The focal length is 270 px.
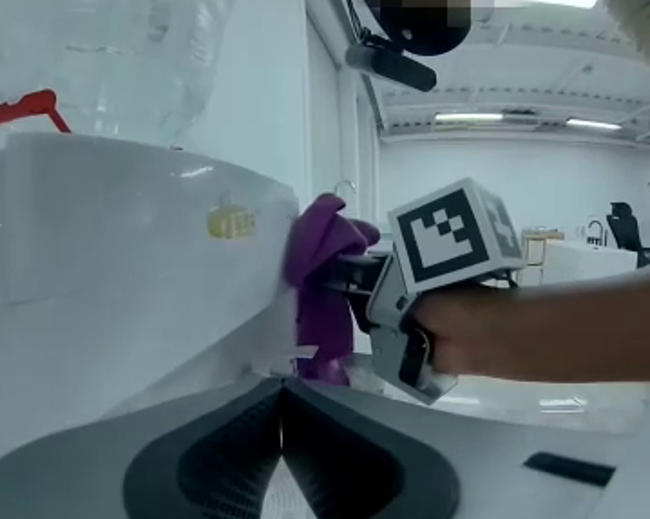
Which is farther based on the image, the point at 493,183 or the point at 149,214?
the point at 493,183

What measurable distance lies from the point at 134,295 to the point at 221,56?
85.8cm

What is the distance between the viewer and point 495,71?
3.33 metres

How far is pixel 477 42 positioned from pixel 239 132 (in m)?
3.36

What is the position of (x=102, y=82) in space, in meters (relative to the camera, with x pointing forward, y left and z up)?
(0.129, 0.151, 0.124)

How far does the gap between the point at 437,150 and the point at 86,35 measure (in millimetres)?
6167

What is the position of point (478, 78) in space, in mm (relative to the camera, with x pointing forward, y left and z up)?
(3599, -2512, 2750)

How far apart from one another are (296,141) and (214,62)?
0.63 metres

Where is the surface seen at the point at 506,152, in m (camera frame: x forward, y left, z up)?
(5.091, -3.835, 2.131)

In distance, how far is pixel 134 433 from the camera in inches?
2.39

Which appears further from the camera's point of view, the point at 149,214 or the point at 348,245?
the point at 348,245

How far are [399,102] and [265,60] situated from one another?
416.8 cm

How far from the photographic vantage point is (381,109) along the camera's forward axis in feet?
14.24

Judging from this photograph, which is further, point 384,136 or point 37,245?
point 384,136

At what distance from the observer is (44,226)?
0.06 meters

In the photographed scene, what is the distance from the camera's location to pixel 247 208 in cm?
19.0

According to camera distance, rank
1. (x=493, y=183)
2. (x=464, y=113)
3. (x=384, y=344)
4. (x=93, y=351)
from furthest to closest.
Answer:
1. (x=493, y=183)
2. (x=464, y=113)
3. (x=384, y=344)
4. (x=93, y=351)

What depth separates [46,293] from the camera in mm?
62

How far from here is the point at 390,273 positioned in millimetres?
246

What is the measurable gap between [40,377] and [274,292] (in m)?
0.19

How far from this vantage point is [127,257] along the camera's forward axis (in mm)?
95

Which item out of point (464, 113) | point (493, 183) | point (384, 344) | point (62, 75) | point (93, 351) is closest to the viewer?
point (93, 351)

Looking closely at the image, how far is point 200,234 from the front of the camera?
0.14 m
